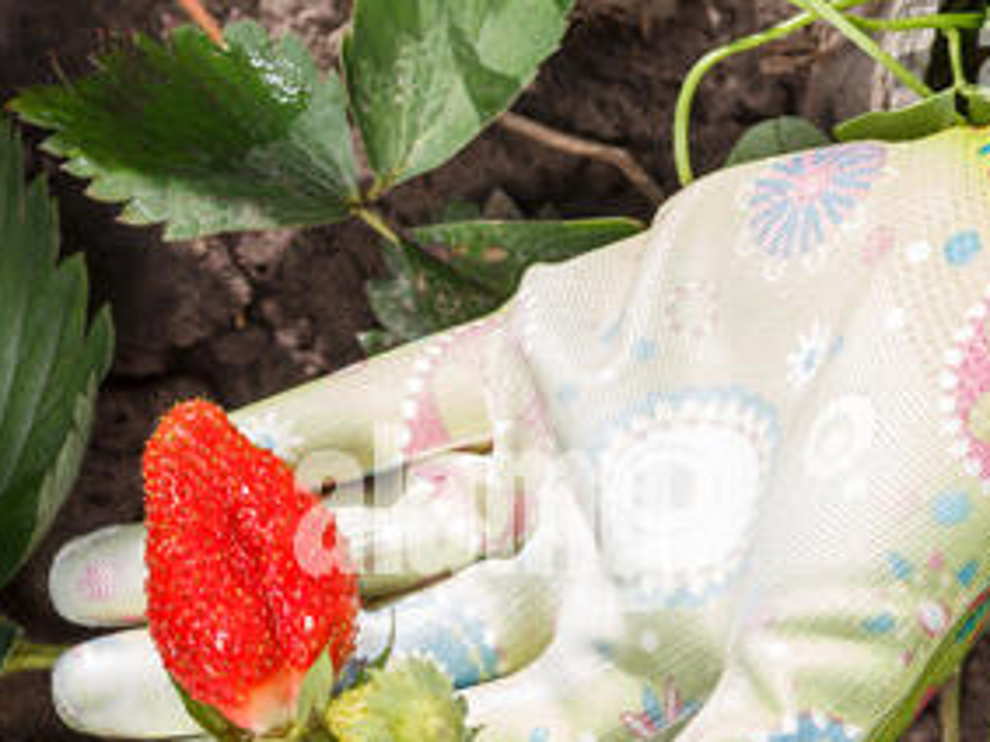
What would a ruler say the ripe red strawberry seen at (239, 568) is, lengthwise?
0.062 m
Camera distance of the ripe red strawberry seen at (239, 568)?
0.428 m
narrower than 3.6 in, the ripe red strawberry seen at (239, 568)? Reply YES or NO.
YES
